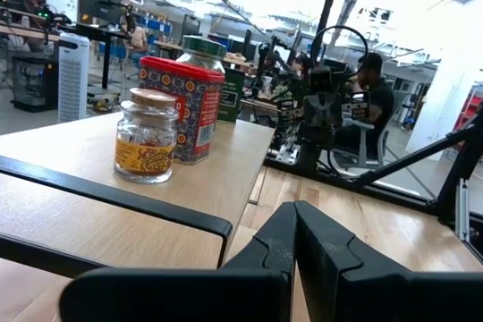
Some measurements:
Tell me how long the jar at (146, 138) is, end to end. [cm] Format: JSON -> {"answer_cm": 6.8}
